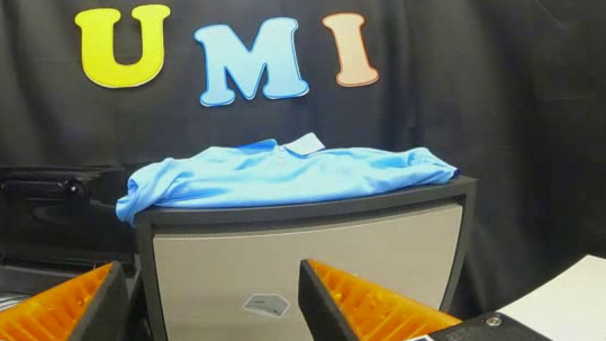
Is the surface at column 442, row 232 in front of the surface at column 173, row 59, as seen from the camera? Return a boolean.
True
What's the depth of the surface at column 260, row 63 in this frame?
Approximately 1135 millimetres
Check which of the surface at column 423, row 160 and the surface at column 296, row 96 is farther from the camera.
The surface at column 296, row 96
